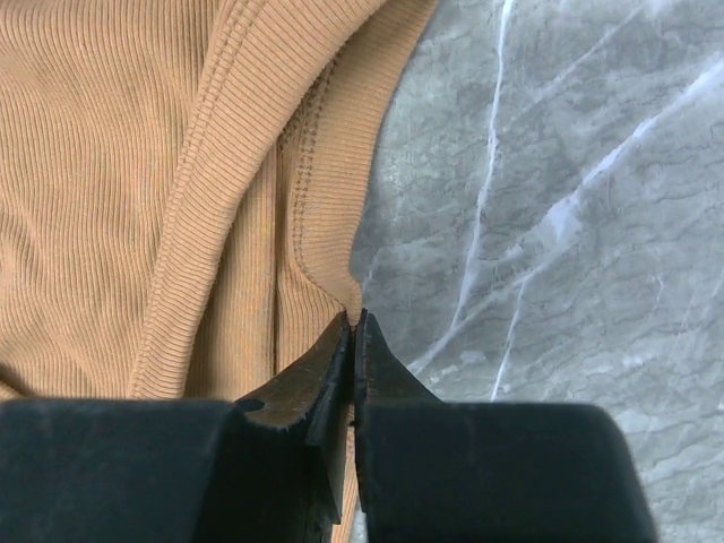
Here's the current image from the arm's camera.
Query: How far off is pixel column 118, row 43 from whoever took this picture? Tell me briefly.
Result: The distance between the lens and pixel column 118, row 43 is 12.0 centimeters.
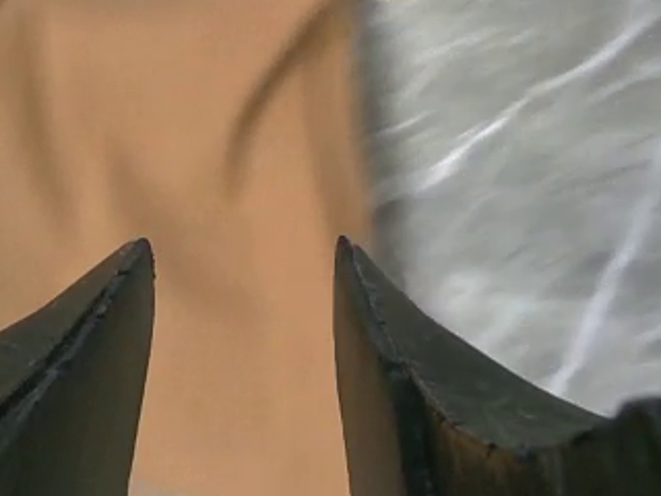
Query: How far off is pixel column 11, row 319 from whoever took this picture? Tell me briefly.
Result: The distance between the lens and pixel column 11, row 319 is 29.7 centimeters.
